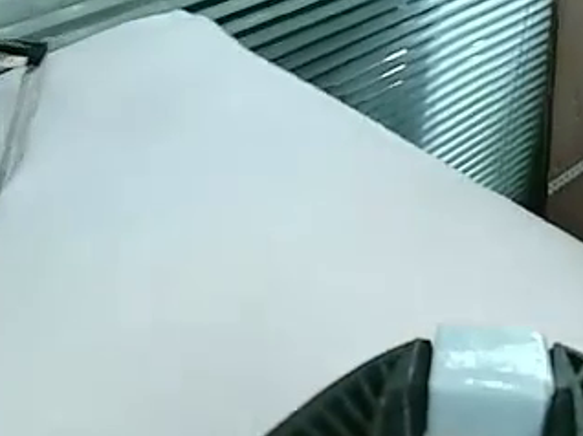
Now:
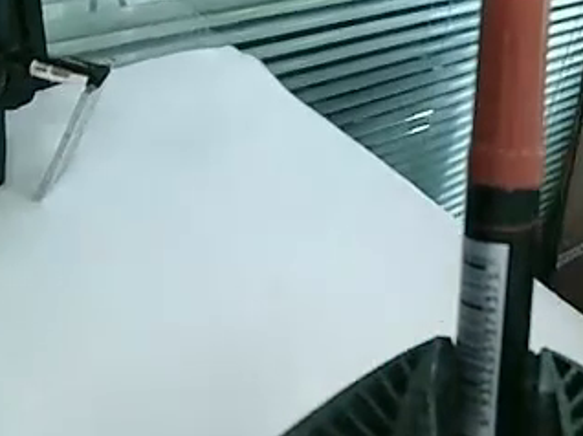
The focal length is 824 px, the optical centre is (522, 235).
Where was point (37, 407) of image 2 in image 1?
[18, 406]
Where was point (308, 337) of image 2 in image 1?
[292, 302]
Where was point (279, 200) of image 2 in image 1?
[247, 164]
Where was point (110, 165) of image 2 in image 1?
[67, 149]
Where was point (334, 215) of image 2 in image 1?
[306, 172]
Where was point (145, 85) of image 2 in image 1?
[94, 61]
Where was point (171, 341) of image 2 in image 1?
[149, 322]
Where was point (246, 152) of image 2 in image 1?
[208, 119]
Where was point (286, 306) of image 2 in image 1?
[266, 273]
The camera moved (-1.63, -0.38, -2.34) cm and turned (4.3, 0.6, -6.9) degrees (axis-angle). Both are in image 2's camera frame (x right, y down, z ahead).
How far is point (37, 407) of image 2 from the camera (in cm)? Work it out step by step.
Match in image 1: (18, 406)
Lens distortion: small
With the camera's turn undone = (18, 406) rotated by (-4.3, -0.6, 6.9) degrees = (-23, 409)
Shift in x = -23 - 37 = -60 px
Pixels from centre = -23 - 522 = -545 px
Depth = (focal length * move right - pixels from centre * move ahead) / shift = (824 * (-1.63) - (-545) * (-2.34)) / (-60) = (-1343.12 - 1275.3) / (-60) = -2618.42 / (-60) = 43.6 cm
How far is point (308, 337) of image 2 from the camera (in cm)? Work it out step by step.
Match in image 1: (292, 302)
Lens distortion: small
With the camera's turn undone = (292, 302) rotated by (-4.3, -0.6, 6.9) degrees = (271, 336)
Shift in x = 271 - 308 = -37 px
Pixels from centre = 271 - 522 = -251 px
Depth = (focal length * move right - pixels from centre * move ahead) / shift = (824 * (-1.63) - (-251) * (-2.34)) / (-37) = (-1343.12 - 587.34) / (-37) = -1930.46 / (-37) = 52.2 cm
